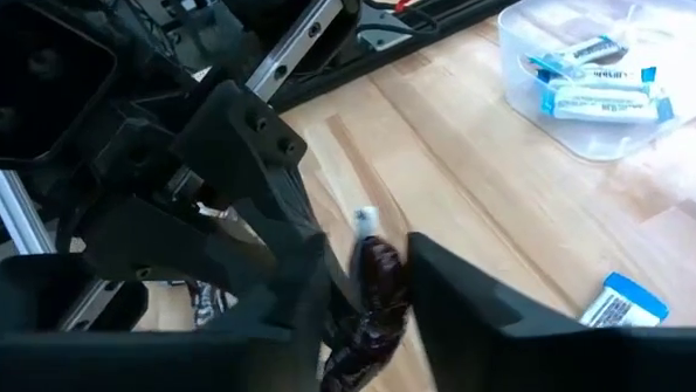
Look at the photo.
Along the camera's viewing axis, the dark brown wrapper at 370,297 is 0.102 m out.
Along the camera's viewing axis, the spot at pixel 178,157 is 0.109 m out.
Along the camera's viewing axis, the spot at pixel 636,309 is 0.223 m out.
